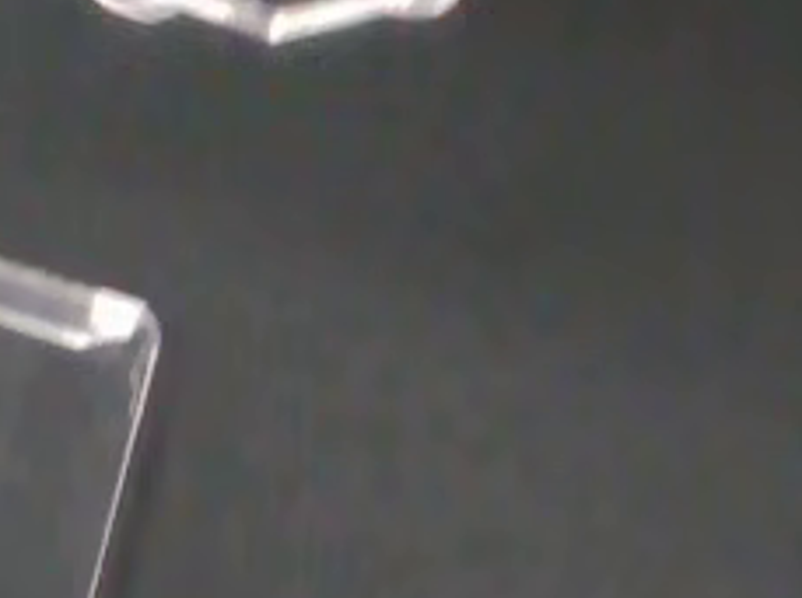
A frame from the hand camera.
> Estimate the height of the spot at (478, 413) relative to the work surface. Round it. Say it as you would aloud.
Zero centimetres
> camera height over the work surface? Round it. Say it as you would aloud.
Thirty centimetres
